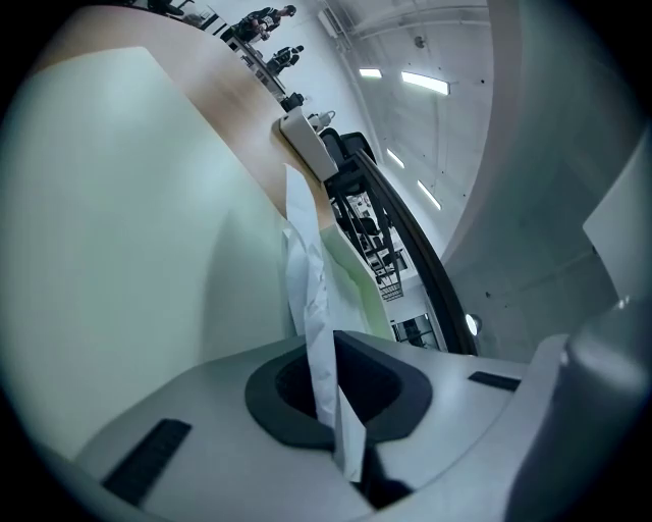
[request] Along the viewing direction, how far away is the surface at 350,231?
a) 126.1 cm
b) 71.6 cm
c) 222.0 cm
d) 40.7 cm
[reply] b
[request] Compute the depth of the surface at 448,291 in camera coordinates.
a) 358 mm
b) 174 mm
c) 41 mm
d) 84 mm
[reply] a
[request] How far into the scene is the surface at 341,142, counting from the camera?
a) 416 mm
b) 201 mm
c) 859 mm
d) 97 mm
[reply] c
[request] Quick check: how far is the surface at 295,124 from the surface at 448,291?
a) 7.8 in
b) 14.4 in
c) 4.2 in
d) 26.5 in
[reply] d
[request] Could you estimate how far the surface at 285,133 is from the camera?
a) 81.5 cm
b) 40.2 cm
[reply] b
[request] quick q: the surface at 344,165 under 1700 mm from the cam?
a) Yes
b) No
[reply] a
